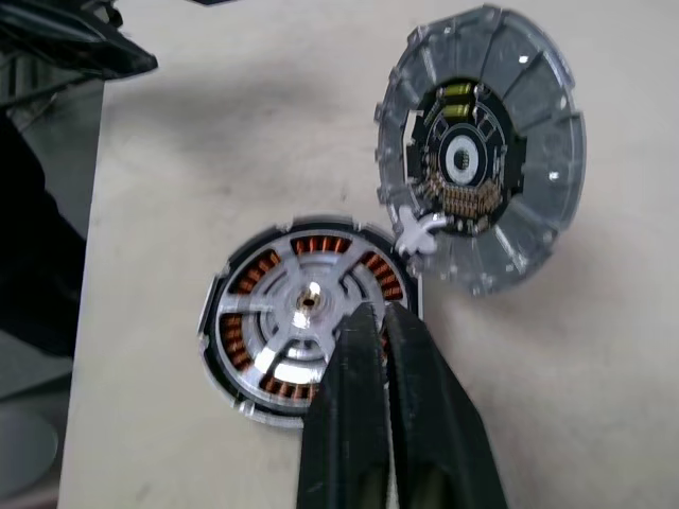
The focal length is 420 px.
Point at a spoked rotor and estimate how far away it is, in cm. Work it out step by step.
Position in the image: (266, 332)
Edges: (218, 386), (379, 230)
Apparent size = √((379 − 218)² + (386 − 230)²) = 224 px
True size ≈ 8.8 cm
Depth = focal length × true size / apparent size = 420 × 8.8 / 224 = 16.5 cm
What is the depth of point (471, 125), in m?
0.13
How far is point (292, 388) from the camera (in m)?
0.15
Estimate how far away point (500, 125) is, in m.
0.12
